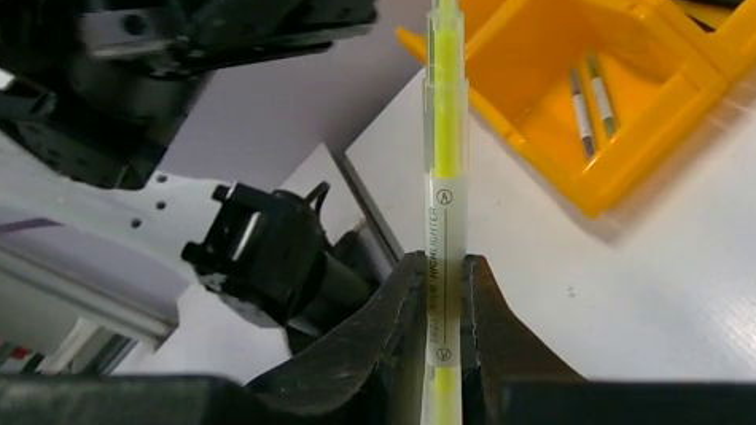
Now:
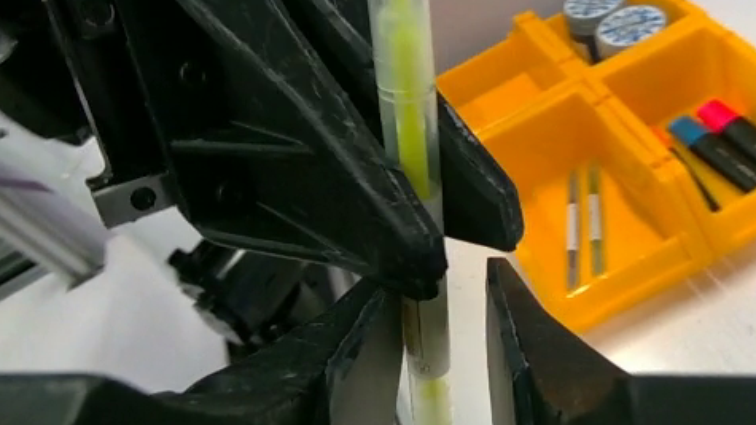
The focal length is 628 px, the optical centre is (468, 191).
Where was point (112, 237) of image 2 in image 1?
[181, 294]
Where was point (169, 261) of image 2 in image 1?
[183, 256]
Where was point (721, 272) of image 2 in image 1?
[745, 98]
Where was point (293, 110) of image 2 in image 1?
moved
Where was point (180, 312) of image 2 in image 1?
[247, 335]
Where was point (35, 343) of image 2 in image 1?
hidden
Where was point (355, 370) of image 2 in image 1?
on the gripper
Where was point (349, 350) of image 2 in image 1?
on the gripper
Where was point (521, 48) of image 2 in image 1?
out of view
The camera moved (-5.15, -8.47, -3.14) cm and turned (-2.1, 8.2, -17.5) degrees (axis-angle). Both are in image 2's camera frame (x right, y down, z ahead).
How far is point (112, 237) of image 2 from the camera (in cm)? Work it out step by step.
Same point in image 1: (181, 294)
Lens distortion: small
With the camera's turn undone = (181, 294) rotated by (2.1, -8.2, 17.5) degrees = (50, 166)
Shift in y = 166 - 237 = -71 px
Pixels from centre = 166 - 191 = -25 px
Depth = (focal length * move down - pixels from centre * move ahead) / shift = (628 * (-8.47) - (-25) * (-3.14)) / (-71) = (-5319.16 - 78.5) / (-71) = -5397.66 / (-71) = 76.0 cm
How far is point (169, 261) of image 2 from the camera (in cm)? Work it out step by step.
Same point in image 1: (183, 256)
Lens distortion: small
With the camera's turn undone = (183, 256) rotated by (2.1, -8.2, 17.5) degrees = (64, 127)
Shift in y = 127 - 261 = -134 px
Pixels from centre = 127 - 191 = -64 px
Depth = (focal length * move down - pixels from centre * move ahead) / shift = (628 * (-8.47) - (-64) * (-3.14)) / (-134) = (-5319.16 - 200.96) / (-134) = -5520.12 / (-134) = 41.2 cm
